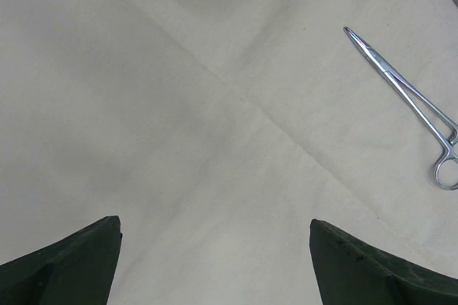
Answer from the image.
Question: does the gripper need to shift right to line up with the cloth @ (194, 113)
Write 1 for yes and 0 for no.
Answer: 0

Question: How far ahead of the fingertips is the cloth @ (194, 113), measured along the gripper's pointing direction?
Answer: 0.115 m.

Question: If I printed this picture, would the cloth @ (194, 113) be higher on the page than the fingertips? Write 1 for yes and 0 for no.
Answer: 1.

